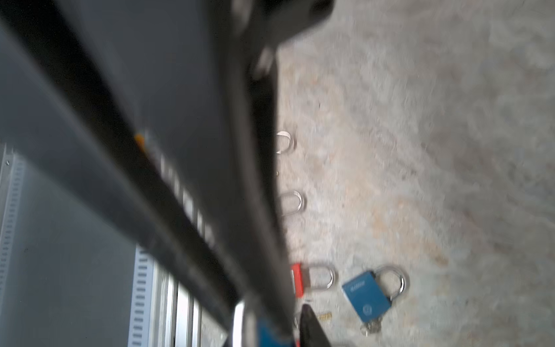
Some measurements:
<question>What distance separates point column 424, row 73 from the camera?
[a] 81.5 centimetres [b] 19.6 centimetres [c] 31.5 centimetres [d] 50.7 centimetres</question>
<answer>c</answer>
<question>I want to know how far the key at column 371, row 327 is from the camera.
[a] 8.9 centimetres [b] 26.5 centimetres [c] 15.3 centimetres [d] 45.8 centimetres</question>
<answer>b</answer>
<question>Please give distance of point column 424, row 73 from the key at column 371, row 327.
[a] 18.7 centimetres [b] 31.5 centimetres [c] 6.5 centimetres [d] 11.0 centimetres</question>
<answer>b</answer>
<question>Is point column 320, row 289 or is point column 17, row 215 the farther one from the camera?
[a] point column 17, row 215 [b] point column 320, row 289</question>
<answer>a</answer>
